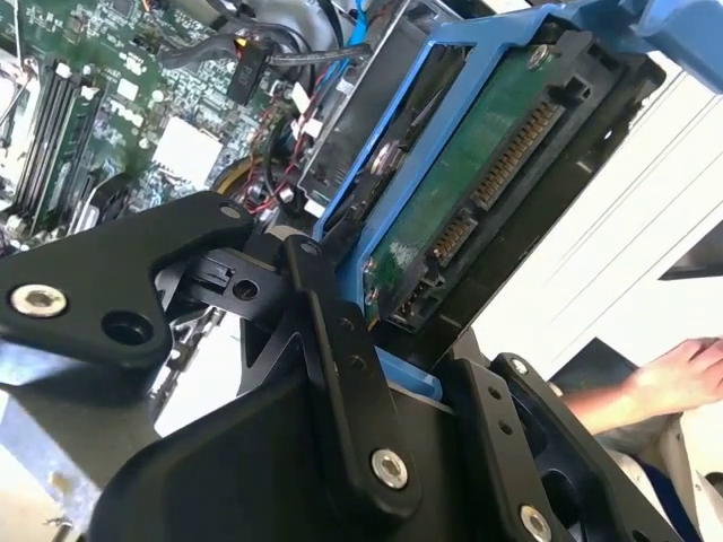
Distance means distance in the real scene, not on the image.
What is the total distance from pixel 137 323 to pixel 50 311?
1.2 cm

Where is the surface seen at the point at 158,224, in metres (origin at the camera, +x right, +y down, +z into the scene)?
(-0.042, -0.009, 0.093)

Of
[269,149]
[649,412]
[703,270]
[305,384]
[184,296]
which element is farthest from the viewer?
[649,412]

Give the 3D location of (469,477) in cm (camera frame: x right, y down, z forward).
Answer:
(2.0, 3.9, 8.2)

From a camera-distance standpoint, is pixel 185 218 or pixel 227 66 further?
pixel 227 66

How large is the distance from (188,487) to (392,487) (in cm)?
2.8

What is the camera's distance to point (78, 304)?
6.7 cm

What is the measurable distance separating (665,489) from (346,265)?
1204 millimetres

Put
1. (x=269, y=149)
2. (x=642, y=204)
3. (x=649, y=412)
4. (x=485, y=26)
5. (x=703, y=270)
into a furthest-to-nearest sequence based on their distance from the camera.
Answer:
(x=649, y=412)
(x=703, y=270)
(x=642, y=204)
(x=269, y=149)
(x=485, y=26)

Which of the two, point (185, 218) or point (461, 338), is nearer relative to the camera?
point (185, 218)

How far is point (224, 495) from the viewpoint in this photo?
0.06m

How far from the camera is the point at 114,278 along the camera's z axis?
75 millimetres

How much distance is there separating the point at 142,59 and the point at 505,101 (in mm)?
353

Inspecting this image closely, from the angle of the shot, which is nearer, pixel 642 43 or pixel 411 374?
pixel 642 43

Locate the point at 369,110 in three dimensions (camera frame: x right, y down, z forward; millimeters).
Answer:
(6, -96, 270)

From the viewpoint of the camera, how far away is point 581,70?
3.54 inches

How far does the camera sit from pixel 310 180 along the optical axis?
10.85 inches

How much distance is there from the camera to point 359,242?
13.9 cm

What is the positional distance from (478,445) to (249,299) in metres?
0.06

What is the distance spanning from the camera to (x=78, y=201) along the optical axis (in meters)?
0.41

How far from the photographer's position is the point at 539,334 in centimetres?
53.6

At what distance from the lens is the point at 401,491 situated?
6.4cm

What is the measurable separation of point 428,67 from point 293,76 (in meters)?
0.23
